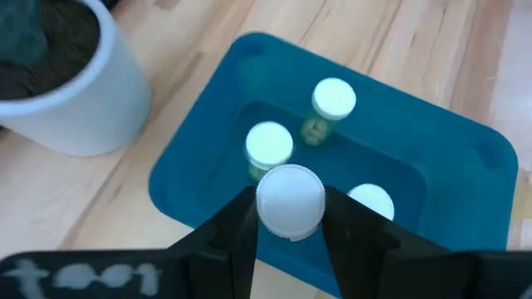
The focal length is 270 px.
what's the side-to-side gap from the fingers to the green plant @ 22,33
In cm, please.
I'd say 14.0 cm to the left.

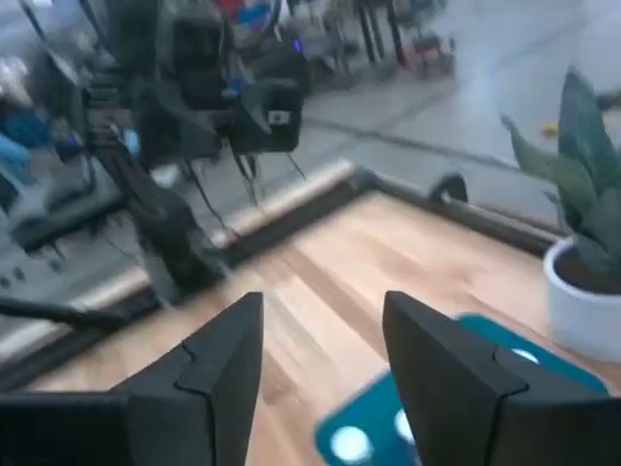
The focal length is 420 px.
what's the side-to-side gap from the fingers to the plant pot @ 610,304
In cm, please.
I'd say 25.3 cm to the right.

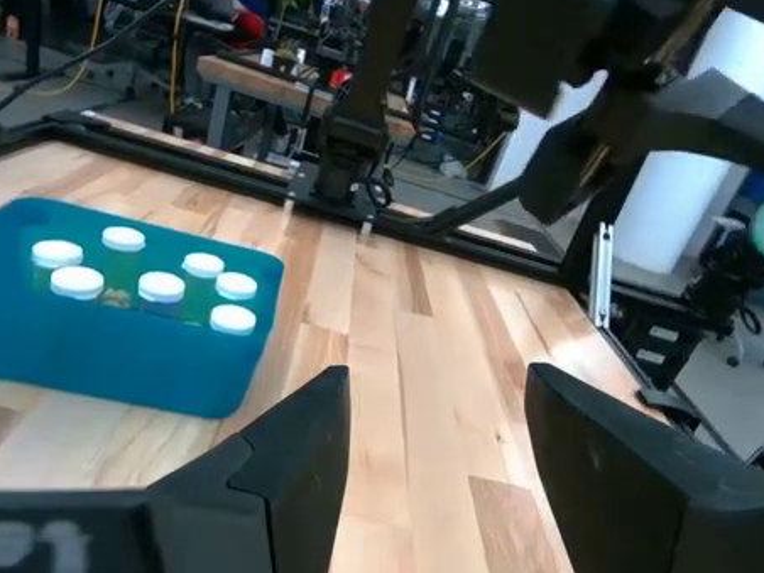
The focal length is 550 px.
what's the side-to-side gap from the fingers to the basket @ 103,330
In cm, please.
I'd say 17.1 cm to the left.

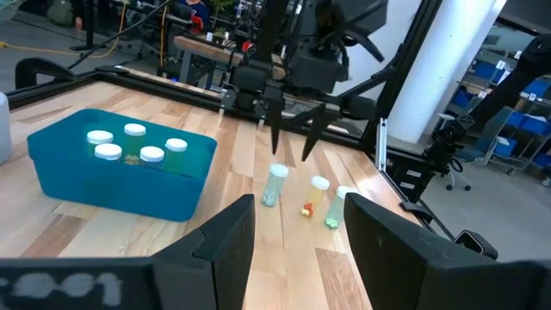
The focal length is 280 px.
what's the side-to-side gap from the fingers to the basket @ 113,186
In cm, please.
I'd say 19.2 cm to the left.

